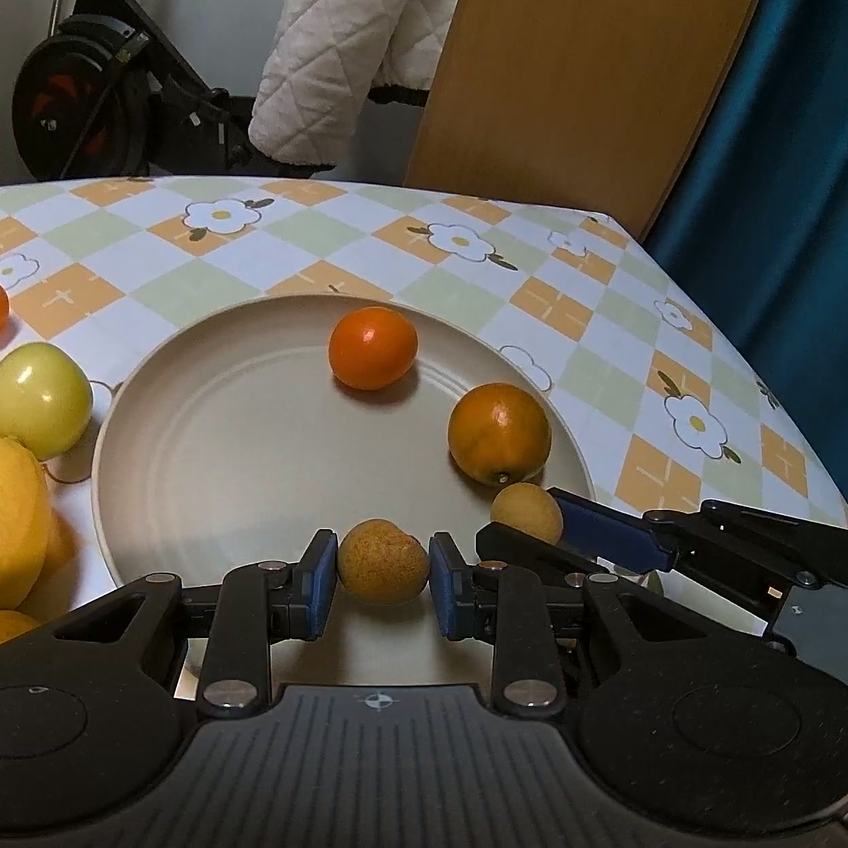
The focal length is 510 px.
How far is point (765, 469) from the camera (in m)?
0.281
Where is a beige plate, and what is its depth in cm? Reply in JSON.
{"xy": [230, 446], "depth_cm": 20.1}
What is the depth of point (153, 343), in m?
0.235
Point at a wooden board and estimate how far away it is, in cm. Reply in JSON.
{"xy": [579, 80], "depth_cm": 43.7}
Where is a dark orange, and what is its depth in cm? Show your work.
Location: (375, 341)
Opposite edges: (328, 348), (417, 348)
Size in pixels = 417 - 328 = 89 px
Real size ~ 4.0 cm
Distance = focal length * real size / size in pixels = 510 * 4.0 / 89 = 22.9 cm
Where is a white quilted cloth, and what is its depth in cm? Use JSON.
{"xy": [356, 24], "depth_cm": 53.1}
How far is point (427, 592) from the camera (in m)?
0.179
